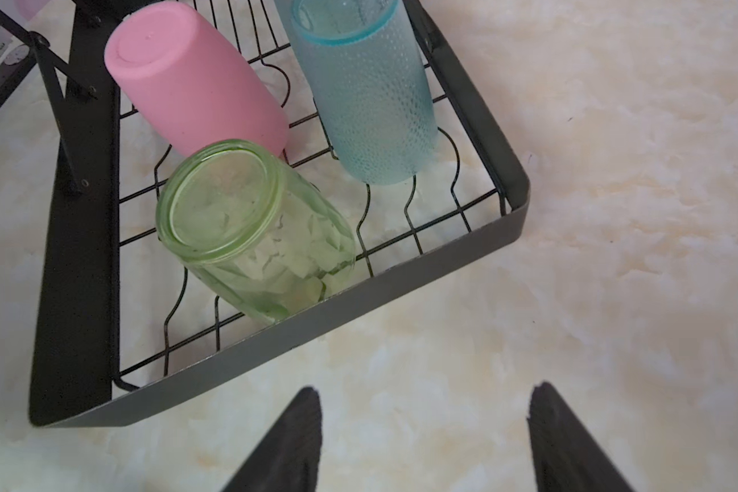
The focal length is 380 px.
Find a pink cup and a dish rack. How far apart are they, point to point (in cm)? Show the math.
Pink cup: at (175, 65), depth: about 21.9 cm
Dish rack: at (118, 368), depth: about 24.8 cm
Gap across the image: about 18.5 cm
Depth gap = 24.8 - 21.9 = 2.9 cm
Distance = sqrt(gap across the image^2 + depth gap^2) = sqrt(18.5^2 + 2.9^2) = 18.7 cm
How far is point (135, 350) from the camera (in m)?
0.256
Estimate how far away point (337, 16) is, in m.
0.196
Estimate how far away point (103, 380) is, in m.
0.235
